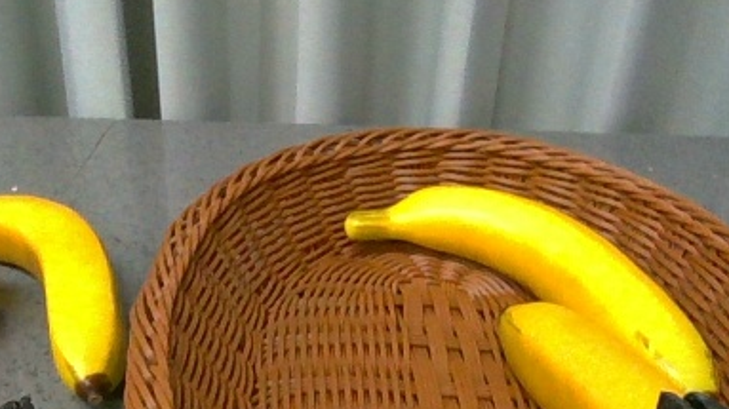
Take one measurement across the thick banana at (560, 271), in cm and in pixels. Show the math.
Actual size ≈ 15.6 cm
Edge pixels: (401, 199), (697, 333)
Size in the image = √((697 - 401)² + (333 - 199)²) = 325 px
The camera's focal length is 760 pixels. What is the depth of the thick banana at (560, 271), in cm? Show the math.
Distance from the camera = focal length · actual size / size in the image = 760 · 15.6 / 325 = 36.5 cm
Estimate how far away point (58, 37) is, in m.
0.658
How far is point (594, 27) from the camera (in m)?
0.607
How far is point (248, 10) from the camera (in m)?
0.631
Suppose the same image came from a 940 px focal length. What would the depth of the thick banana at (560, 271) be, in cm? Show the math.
Distance from the camera = focal length · actual size / size in the image = 940 · 15.6 / 325 = 45.1 cm
